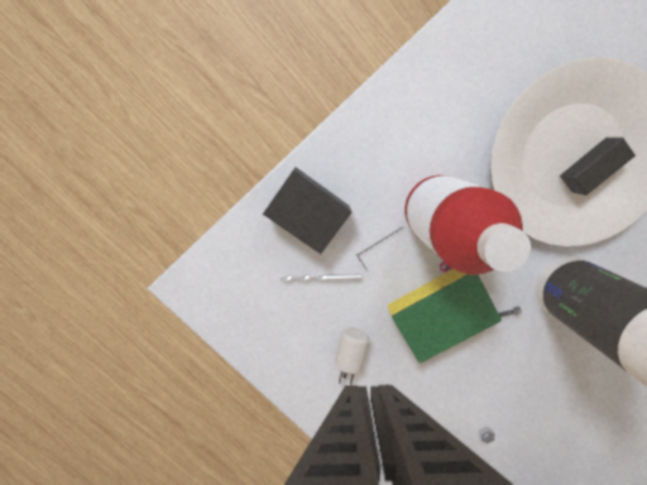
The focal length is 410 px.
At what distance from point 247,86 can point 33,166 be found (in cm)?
58.9

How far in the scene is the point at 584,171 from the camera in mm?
391

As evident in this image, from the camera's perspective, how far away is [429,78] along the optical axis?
1.301ft

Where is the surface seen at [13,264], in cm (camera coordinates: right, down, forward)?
(-84.7, 6.0, 112.1)

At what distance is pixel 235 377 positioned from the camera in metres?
1.22

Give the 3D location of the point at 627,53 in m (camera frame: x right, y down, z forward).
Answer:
(0.291, -0.181, 0.393)

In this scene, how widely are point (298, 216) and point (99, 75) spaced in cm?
89.8

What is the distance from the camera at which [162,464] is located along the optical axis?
128.9cm

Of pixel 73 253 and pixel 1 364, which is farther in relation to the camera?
pixel 1 364

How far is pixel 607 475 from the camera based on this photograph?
51.6cm

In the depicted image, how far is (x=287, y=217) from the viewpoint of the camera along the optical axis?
0.39 metres

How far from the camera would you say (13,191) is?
1.07m

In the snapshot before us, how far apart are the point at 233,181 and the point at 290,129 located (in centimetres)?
20.0

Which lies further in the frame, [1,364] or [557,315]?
[1,364]

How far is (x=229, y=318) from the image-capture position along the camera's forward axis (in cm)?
45.6

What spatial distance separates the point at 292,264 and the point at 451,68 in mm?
251
